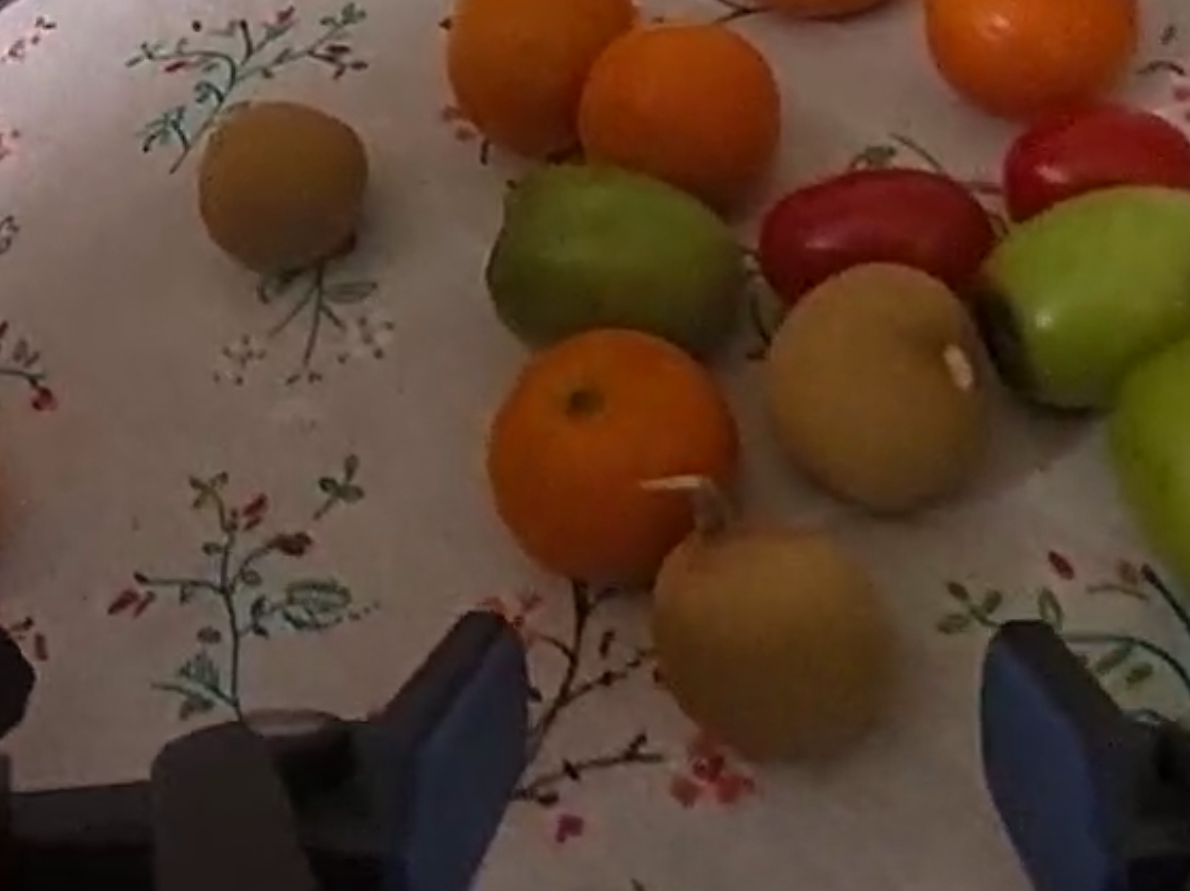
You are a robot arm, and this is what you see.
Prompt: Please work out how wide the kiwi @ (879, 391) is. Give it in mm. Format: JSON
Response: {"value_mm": 27}

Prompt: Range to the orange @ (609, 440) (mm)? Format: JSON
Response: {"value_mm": 188}

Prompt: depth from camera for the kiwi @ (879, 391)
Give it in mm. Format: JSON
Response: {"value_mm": 188}

